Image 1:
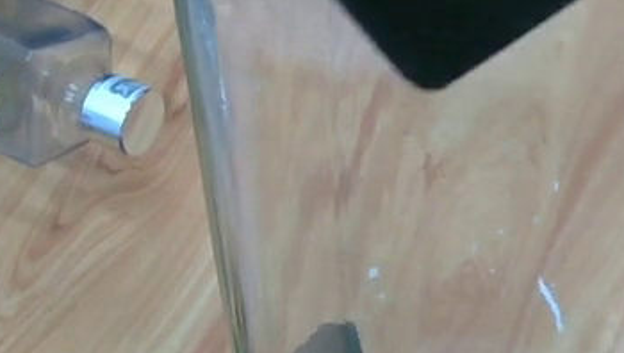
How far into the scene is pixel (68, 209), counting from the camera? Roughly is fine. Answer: Roughly 0.47 m.
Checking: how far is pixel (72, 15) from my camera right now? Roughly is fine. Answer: Looks like 0.41 m.
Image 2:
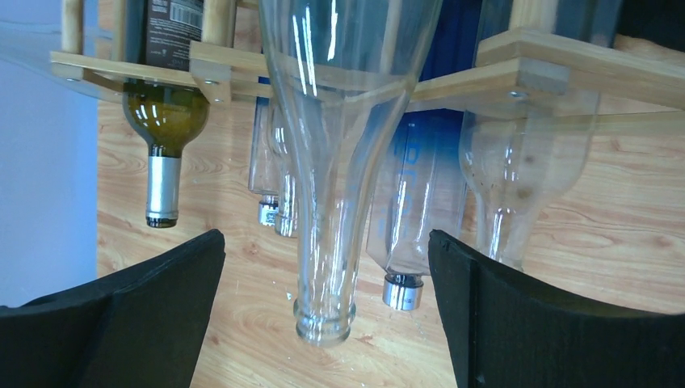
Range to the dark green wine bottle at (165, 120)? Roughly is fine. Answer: The dark green wine bottle at (165, 120) sits about 0.31 m away.
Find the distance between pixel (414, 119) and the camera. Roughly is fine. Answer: Around 0.30 m.
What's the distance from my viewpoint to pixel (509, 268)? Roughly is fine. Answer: Estimated at 0.10 m.
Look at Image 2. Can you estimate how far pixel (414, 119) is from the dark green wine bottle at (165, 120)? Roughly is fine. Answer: It comes to 0.22 m.
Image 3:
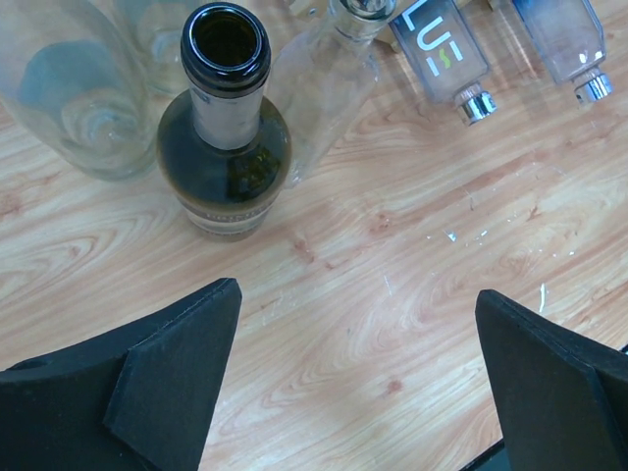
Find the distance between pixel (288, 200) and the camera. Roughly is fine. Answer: About 0.43 m from the camera.
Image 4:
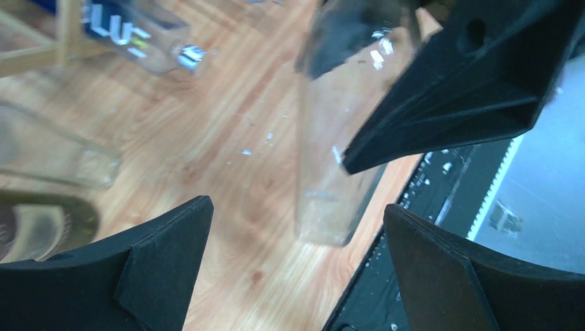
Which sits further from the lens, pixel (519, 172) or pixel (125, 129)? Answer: Looks like pixel (519, 172).
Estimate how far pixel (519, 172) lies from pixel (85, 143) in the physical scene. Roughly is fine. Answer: approx 0.66 m
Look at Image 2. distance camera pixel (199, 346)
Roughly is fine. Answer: Maybe 0.12 m.
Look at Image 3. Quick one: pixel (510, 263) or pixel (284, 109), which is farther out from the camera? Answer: Pixel (510, 263) is further.
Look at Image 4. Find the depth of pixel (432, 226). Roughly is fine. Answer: Its depth is about 0.11 m.
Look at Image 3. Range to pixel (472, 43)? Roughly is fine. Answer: Maybe 0.37 m.
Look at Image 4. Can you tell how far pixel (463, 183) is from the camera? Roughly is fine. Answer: It's 0.47 m away.
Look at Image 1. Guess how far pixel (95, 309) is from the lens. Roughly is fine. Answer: Maybe 0.44 m.
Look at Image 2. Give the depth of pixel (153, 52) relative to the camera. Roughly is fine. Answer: Roughly 0.28 m from the viewpoint.
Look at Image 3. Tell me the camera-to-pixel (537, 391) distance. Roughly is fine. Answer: About 0.09 m.
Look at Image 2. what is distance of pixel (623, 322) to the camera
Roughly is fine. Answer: Around 0.05 m.
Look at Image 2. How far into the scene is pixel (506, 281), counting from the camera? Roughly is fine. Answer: That's 0.09 m.
